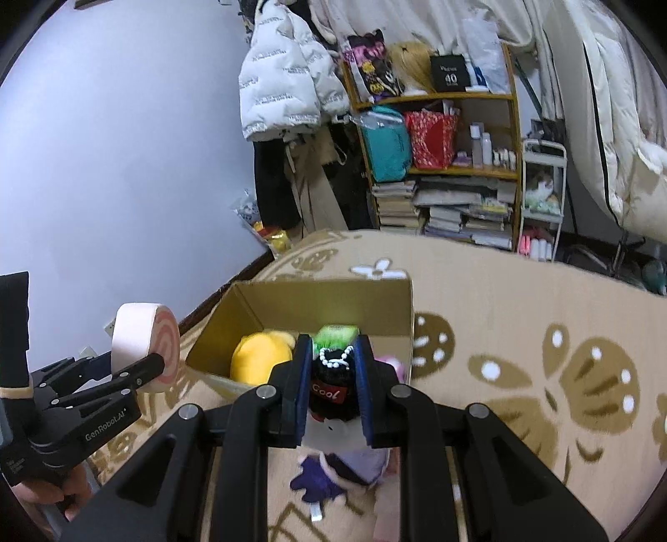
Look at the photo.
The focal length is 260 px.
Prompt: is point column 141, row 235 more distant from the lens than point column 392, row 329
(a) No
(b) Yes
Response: (b)

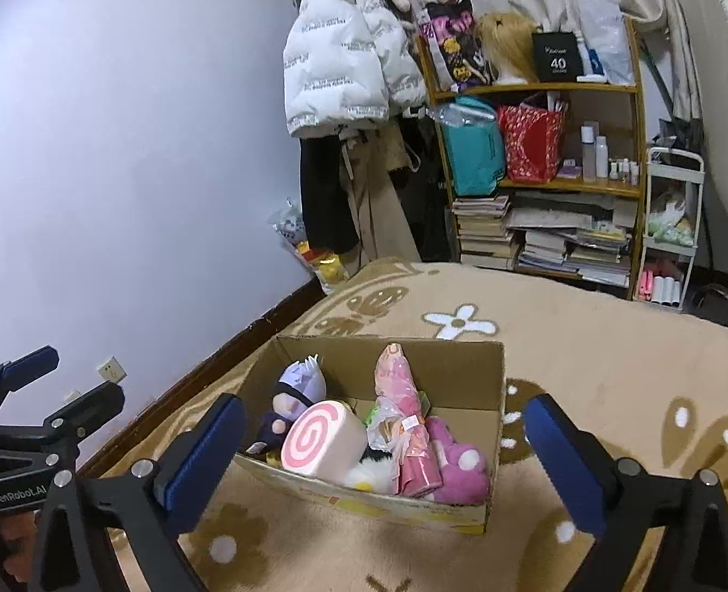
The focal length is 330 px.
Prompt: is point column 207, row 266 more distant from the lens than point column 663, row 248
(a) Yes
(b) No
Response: (a)

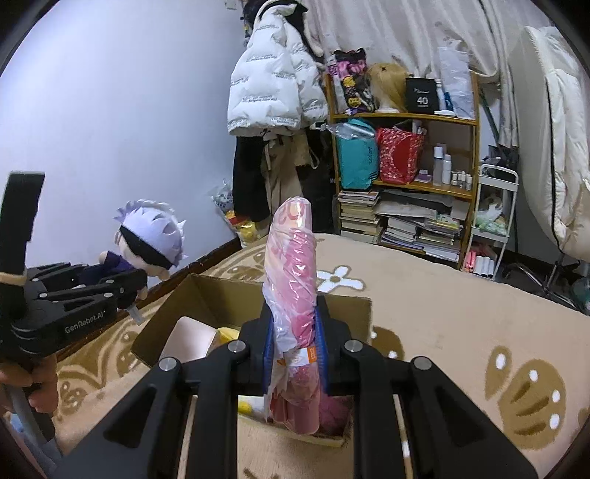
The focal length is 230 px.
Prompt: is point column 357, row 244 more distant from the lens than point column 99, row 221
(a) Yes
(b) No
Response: (b)

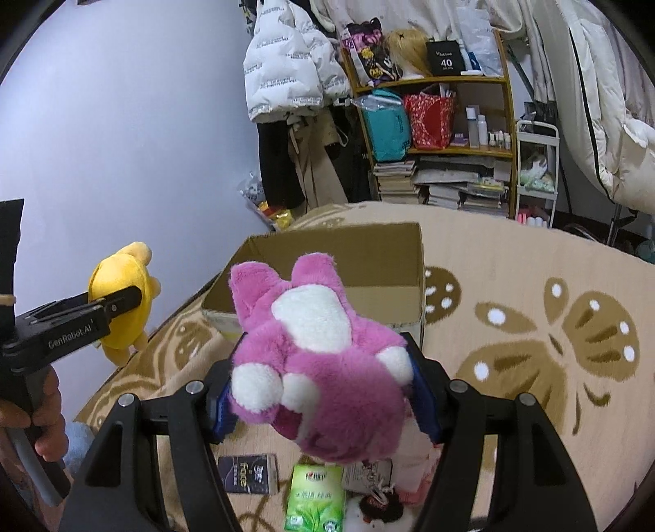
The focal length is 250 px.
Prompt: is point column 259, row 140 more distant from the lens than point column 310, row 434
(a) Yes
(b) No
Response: (a)

